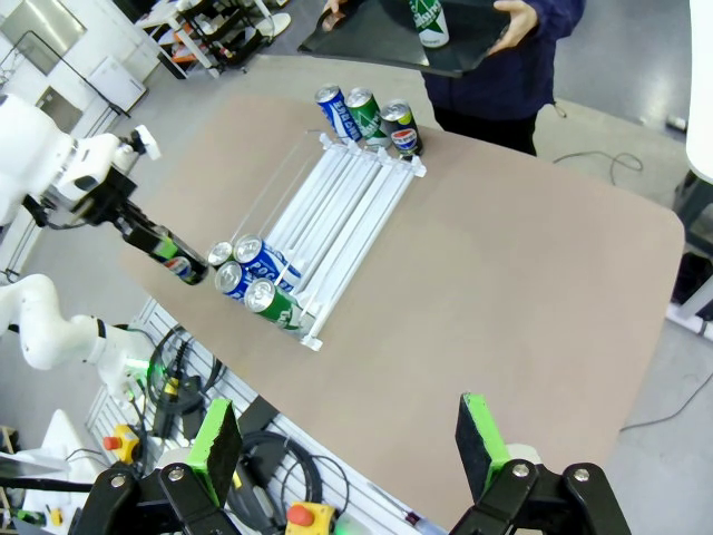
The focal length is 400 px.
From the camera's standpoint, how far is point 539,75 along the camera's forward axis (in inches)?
29.71

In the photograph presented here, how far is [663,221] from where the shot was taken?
0.519 metres

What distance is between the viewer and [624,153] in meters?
1.491

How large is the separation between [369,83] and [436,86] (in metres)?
1.483

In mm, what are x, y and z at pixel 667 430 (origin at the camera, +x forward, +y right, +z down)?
(1060, 1104, 546)

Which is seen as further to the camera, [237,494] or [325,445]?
[237,494]

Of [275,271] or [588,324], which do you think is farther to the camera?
[275,271]

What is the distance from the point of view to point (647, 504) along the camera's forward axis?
0.987 m

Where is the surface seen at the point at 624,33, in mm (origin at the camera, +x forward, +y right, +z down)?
(1724, 1604, -1465)

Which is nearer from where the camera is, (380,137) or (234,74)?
(380,137)

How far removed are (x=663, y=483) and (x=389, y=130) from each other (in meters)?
1.455

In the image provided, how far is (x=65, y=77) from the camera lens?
9.896 ft

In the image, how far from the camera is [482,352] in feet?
1.848

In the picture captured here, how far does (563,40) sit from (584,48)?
13.9cm

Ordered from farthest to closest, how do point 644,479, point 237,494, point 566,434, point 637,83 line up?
1. point 637,83
2. point 644,479
3. point 237,494
4. point 566,434

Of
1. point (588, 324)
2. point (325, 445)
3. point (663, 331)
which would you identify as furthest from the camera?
point (663, 331)

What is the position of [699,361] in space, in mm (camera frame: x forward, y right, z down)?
(1091, 1268, 313)

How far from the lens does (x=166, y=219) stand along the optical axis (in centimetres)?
96.4

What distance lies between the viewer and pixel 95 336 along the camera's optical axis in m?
0.821

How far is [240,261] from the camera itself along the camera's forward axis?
23.90 inches

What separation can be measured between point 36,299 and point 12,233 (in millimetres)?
3975

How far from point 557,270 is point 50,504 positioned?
1.475m

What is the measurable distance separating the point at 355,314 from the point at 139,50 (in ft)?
14.984
